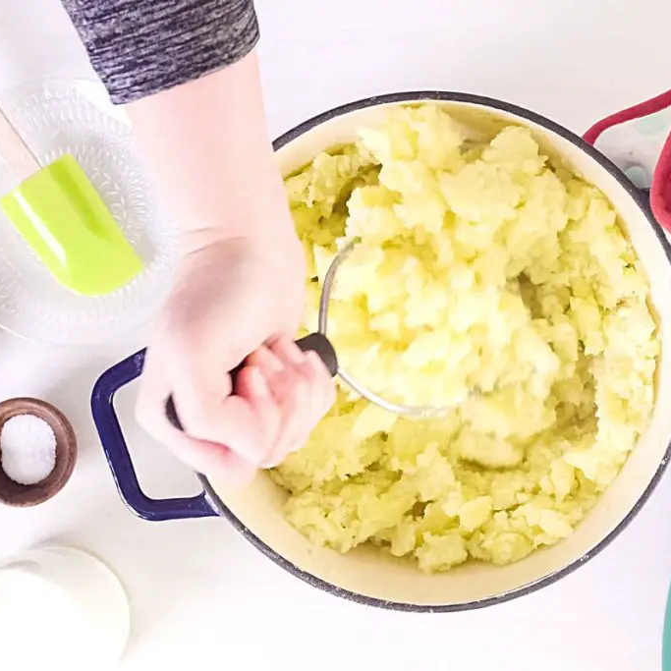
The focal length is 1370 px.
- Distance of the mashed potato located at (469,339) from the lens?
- ~73.7 cm
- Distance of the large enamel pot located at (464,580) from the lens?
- ~72.7 cm
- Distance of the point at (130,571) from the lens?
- ~78.8 cm
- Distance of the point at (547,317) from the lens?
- ~75.5 cm
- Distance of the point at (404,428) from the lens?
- ~75.4 cm
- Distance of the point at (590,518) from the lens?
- ~72.7 cm
